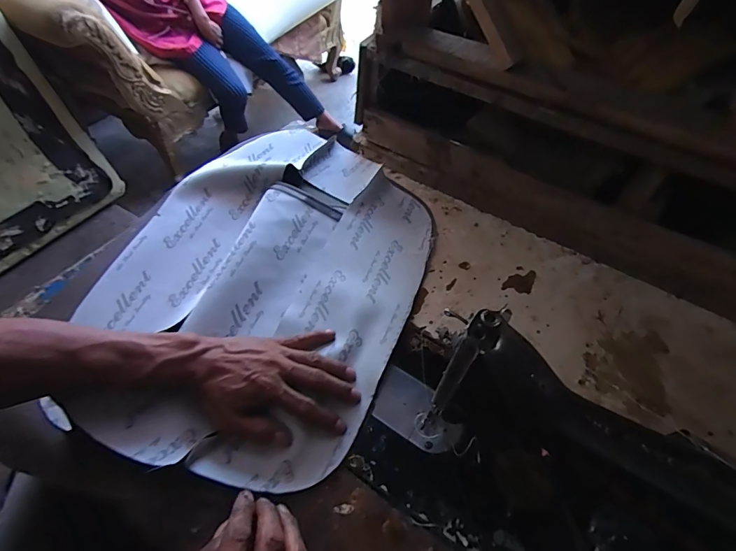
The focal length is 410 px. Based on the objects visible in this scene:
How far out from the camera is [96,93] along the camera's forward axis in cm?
158.9

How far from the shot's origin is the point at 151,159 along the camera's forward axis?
1967 mm

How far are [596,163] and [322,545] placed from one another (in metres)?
0.642

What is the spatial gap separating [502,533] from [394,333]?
22.3 centimetres

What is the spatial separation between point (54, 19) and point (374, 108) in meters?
0.987

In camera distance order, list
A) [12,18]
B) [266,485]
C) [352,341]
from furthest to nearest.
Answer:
[12,18] → [352,341] → [266,485]

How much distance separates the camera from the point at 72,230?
1417 mm

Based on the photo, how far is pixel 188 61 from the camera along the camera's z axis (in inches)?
62.08

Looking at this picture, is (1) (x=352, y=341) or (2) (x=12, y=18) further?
(2) (x=12, y=18)

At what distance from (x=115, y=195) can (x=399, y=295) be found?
4.532 ft

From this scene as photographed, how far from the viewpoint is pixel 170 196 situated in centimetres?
61.5

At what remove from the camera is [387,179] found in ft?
2.197

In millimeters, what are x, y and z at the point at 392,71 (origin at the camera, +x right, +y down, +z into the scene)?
(38, -323, 656)

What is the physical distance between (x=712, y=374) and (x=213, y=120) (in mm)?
2098

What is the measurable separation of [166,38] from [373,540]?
1756mm

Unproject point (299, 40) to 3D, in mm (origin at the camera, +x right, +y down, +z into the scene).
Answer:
(-309, -1055, 1858)

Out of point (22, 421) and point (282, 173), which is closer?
point (22, 421)

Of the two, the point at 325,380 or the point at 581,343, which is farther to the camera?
the point at 581,343

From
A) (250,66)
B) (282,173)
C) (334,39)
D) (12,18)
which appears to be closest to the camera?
(282,173)

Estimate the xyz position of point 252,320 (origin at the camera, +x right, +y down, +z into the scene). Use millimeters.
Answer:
(-141, 55, 507)

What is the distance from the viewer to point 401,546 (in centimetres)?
37.6

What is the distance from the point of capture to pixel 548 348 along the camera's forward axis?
1.662 feet

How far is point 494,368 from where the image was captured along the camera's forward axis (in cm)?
29.1
